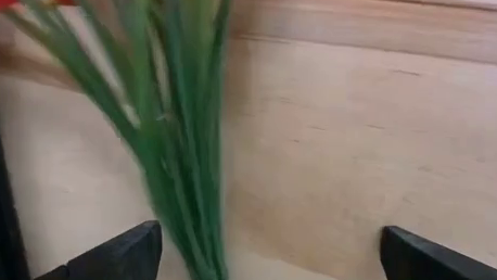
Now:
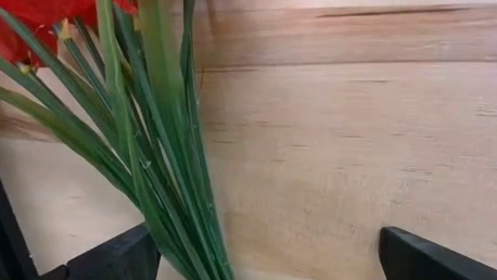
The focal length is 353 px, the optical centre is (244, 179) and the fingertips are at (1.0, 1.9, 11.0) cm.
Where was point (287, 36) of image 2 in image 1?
[328, 12]
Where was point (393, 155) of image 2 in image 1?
[411, 152]
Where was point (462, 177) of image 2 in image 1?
[475, 183]
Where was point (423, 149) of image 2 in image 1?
[442, 149]
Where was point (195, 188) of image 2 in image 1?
[204, 155]
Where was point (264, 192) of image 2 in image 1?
[273, 171]
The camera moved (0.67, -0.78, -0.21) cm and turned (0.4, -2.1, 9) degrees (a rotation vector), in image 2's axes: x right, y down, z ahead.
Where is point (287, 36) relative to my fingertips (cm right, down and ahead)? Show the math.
In image 1: (328, 12)
Lens distortion: small
Without the rotation = (328, 12) rotated by (-0.4, 2.1, -9) degrees = (314, 2)
Disparity in y = 2 - 36 = -34 px
Pixels from centre = 2 - 179 = -177 px
Depth = (focal length × move down - pixels from centre × move ahead) / disparity = (353 × (-0.78) - (-177) × (-0.21)) / (-34) = (-275.34 - 37.17) / (-34) = -312.51 / (-34) = 9.2 cm
Right of the camera = (x - centre x) × depth / focal length = (287 - 244) × 9.2 / 353 = 1.1 cm
Down from the camera = (y - centre y) × depth / focal length = (36 - 179) × 9.2 / 353 = -3.7 cm
From the fingertips = (right, down, depth) - fingertips = (1.1, -3.7, 9.2) - (1.0, 1.9, 11.0) = (0.1, -5.6, -1.8) cm
Between the fingers? no
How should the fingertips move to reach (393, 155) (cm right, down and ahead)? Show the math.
In image 1: (411, 152)
Lens distortion: small
Without the rotation = (411, 152) rotated by (-0.4, 2.1, -9) degrees = (421, 127)
Disparity in x = 421 - 393 = 28 px
Pixels from centre = 421 - 244 = 177 px
Depth = (focal length × move right - pixels from centre × move ahead) / disparity = (353 × 0.67 - 177 × (-0.21)) / 28 = (236.51 - (-37.17)) / 28 = 273.68 / 28 = 9.8 cm
Right of the camera = (x - centre x) × depth / focal length = (393 - 244) × 9.8 / 353 = 4.1 cm
Down from the camera = (y - centre y) × depth / focal length = (155 - 179) × 9.8 / 353 = -0.7 cm
From the fingertips = (right, down, depth) - fingertips = (4.1, -0.7, 9.8) - (1.0, 1.9, 11.0) = (3.1, -2.6, -1.2) cm
Between the fingers? no
